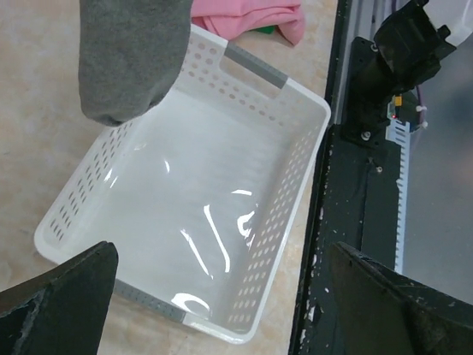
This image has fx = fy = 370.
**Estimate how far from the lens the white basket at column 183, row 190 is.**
about 44.3 cm

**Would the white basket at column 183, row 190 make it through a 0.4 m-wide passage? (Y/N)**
Y

